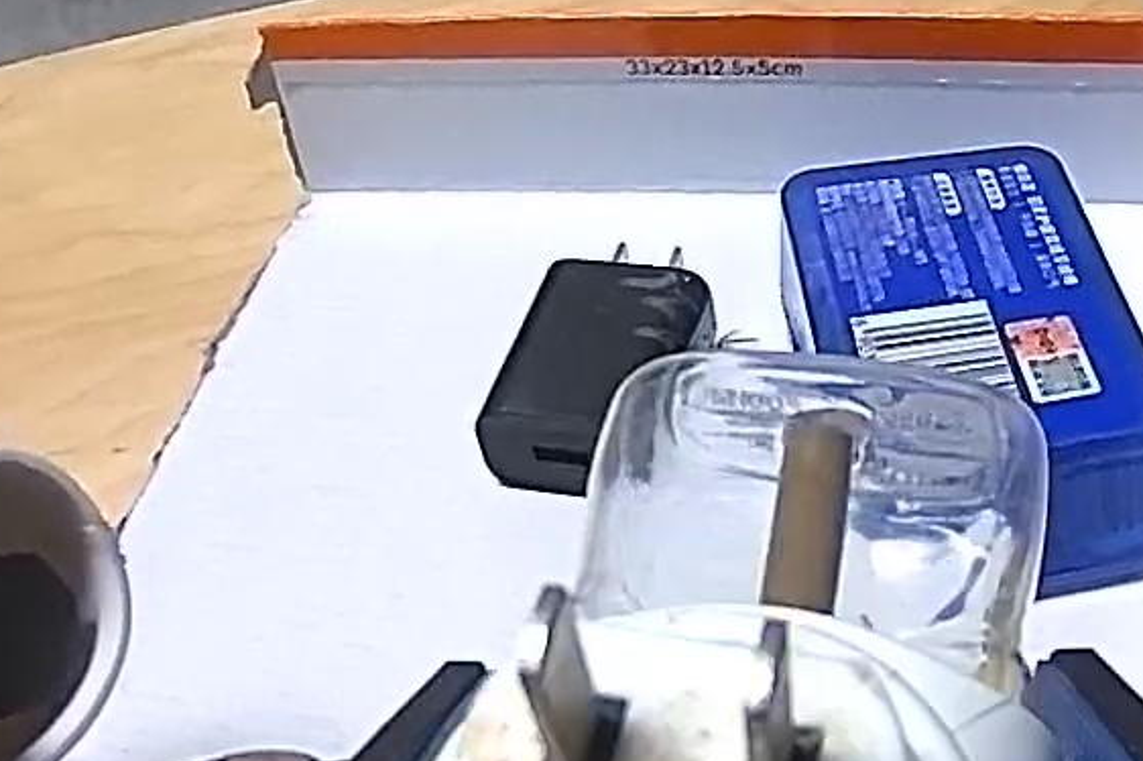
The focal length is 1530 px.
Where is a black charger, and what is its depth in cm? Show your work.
Location: (598, 318)
Endpoints: (489, 467), (678, 251)
Span in the image = √((678 − 489)² + (467 − 251)²) = 287 px
Real span ≈ 5.8 cm
Depth = focal length × real span / span in the image = 1530 × 5.8 / 287 = 30.9 cm
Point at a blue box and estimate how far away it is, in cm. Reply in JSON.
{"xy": [958, 263], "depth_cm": 27.9}
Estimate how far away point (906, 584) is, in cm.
13.4
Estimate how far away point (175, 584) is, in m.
0.28
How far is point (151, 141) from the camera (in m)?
0.41
